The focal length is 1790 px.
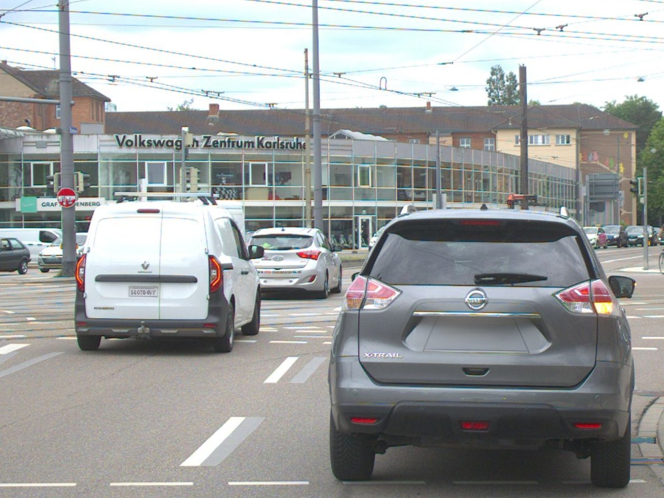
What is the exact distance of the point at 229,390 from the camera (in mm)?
17179

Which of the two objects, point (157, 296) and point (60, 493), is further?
point (157, 296)

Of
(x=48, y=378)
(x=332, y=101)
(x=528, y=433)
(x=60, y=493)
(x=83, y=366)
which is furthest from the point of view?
(x=332, y=101)

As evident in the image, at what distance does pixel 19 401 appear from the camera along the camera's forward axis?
1613 centimetres

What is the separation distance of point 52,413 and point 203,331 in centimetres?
504

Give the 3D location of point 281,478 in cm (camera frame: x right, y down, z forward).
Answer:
(-32, 144, 1130)

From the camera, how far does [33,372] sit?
18683 mm

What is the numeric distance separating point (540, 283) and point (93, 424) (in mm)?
5500

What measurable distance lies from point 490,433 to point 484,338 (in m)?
0.53

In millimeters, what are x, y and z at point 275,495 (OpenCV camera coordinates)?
(-333, 1443, 10523)

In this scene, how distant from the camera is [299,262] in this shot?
34724 millimetres

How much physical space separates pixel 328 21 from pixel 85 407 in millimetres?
61753

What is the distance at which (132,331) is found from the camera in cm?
2009

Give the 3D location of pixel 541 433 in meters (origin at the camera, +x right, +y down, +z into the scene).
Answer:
(1.13, 0.99, 9.63)

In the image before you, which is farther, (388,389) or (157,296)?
(157,296)

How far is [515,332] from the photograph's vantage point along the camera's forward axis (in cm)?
974

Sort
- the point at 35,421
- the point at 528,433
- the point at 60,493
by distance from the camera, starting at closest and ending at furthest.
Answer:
1. the point at 528,433
2. the point at 60,493
3. the point at 35,421

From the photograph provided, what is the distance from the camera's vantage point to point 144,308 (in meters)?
20.2

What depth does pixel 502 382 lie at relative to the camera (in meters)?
9.75

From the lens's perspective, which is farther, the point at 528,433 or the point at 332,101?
the point at 332,101

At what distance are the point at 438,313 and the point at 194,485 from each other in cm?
224

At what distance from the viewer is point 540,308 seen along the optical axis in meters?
9.73

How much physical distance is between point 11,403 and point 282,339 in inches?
305
